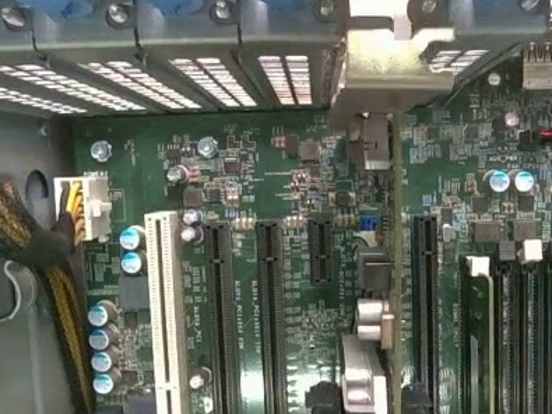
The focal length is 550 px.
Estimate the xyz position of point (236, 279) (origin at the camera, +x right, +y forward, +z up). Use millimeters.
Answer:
(-15, 224, -29)

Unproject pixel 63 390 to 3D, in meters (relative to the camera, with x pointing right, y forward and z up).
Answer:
(-0.082, 0.221, -0.072)

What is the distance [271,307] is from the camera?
21.9cm

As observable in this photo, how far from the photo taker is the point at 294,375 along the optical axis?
8.83 inches

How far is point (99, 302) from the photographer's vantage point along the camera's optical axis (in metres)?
0.227

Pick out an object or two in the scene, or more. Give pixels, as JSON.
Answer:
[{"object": "gpu", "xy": [366, 368]}]

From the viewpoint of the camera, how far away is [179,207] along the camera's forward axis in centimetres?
22.5

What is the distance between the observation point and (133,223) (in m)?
0.226

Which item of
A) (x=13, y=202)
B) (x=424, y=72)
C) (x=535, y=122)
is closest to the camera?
(x=424, y=72)

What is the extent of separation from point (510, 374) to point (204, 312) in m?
0.128

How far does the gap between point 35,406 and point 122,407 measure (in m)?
0.035

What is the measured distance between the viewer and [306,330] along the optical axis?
0.732ft

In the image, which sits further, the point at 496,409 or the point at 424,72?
the point at 496,409

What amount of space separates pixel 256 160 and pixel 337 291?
2.44 inches

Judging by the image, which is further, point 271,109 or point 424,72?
point 271,109

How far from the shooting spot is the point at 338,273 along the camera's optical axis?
22.1 centimetres

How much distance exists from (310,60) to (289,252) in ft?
0.349

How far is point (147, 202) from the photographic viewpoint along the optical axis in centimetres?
22.6
